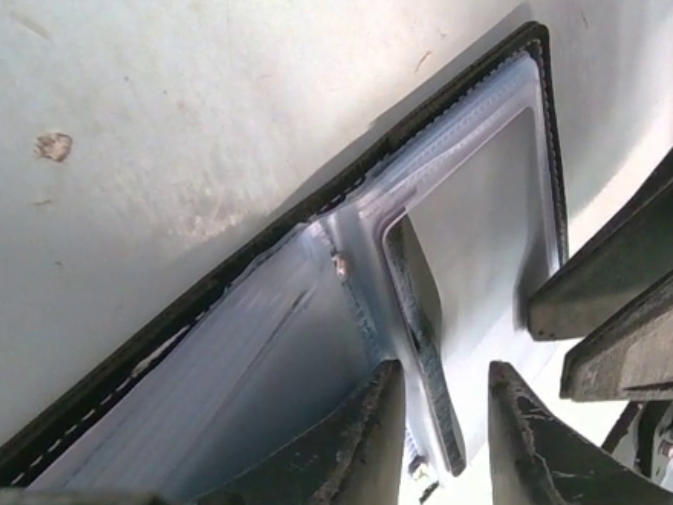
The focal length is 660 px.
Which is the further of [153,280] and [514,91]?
[514,91]

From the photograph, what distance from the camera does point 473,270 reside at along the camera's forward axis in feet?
0.523

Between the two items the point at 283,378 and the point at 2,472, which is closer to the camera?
the point at 2,472

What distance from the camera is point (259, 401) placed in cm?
12.5

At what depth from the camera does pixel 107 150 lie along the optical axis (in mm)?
97

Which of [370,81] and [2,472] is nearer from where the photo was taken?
[2,472]

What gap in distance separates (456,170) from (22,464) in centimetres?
9.7

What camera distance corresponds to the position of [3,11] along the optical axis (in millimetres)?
85

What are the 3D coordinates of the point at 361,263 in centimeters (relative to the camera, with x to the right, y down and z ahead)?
(0.6, 0.2, 13.3)

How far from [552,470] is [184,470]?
0.065 metres

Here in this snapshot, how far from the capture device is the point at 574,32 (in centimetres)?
17.5

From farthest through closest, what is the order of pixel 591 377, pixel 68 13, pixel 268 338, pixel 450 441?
pixel 450 441
pixel 591 377
pixel 268 338
pixel 68 13

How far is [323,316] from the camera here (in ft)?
0.431

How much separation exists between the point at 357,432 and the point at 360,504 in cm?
1.6

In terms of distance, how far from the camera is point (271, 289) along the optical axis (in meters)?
0.121

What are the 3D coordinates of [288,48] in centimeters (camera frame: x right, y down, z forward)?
(-0.7, -3.3, 11.3)

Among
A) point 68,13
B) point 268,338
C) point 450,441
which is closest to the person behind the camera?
point 68,13

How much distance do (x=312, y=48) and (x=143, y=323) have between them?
5.3cm

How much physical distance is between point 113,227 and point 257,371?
0.124 ft

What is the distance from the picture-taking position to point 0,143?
0.088 metres

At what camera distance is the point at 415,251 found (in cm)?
14.1

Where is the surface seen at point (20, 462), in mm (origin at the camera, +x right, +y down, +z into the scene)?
(-43, 30, 98)

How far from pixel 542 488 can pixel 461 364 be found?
0.312 feet
